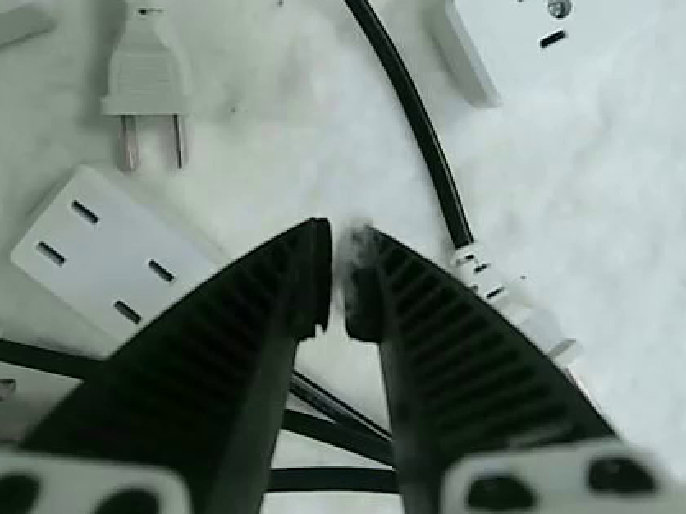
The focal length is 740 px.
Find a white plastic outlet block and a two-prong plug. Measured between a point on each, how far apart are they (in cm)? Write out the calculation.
White plastic outlet block: at (97, 245), depth ≈ 16.7 cm
Two-prong plug: at (148, 68), depth ≈ 17.5 cm
Difference in the image plane ≈ 4.2 cm
Depth difference = 17.5 − 16.7 = 0.8 cm
Distance = √(difference in the image plane² + depth difference²) = √(4.2² + 0.8²) = 4.3 cm
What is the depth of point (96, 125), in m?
0.19
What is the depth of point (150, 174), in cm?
18.7
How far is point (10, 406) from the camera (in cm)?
18.2
